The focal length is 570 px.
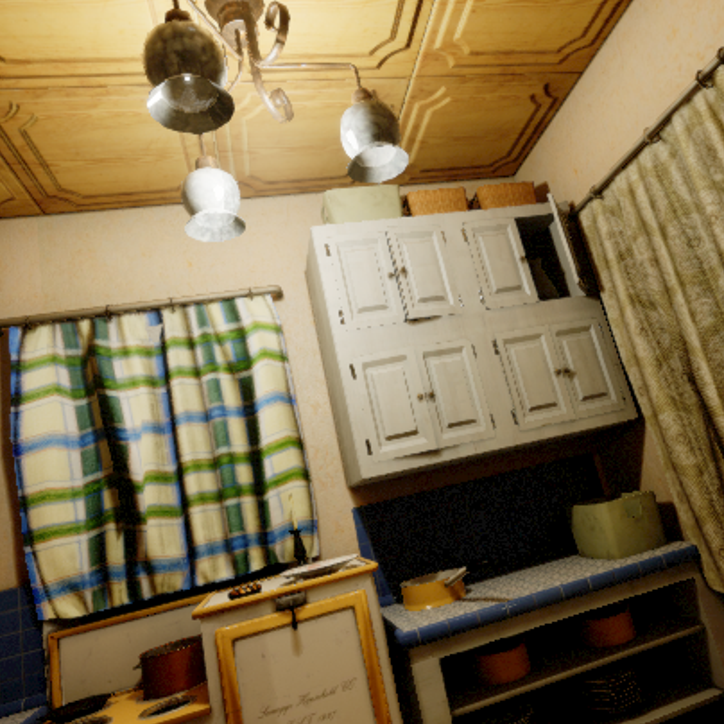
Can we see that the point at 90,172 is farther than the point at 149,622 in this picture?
Yes

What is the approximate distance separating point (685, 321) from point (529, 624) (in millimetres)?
1240

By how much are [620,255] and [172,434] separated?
211 cm

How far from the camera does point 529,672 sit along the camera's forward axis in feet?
7.08

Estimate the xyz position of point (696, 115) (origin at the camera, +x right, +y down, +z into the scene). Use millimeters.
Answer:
(1145, -844, 1849)

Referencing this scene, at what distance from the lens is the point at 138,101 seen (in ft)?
7.46

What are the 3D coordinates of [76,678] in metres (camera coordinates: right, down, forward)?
(-1.09, 1.22, 2.35)

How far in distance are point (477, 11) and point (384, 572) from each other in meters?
2.37

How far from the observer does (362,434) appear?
2.32m

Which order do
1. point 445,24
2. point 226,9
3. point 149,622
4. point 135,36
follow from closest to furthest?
point 226,9
point 135,36
point 445,24
point 149,622

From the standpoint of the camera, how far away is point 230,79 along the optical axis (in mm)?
2242

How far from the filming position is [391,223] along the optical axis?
2.60 metres

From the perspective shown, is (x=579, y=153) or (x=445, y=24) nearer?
(x=445, y=24)

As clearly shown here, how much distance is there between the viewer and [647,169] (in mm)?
2103

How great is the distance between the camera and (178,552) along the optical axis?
99.2 inches

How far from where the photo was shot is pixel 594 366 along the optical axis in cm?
254

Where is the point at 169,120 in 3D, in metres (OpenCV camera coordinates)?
(-0.49, -0.62, 1.50)

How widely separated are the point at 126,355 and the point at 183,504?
0.71 metres

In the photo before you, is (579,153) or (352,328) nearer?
(352,328)

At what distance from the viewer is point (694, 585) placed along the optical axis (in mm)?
2190

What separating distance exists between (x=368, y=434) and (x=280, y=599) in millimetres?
682

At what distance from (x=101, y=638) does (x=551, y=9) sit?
3.05 metres

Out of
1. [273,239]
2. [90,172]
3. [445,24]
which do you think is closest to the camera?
[445,24]
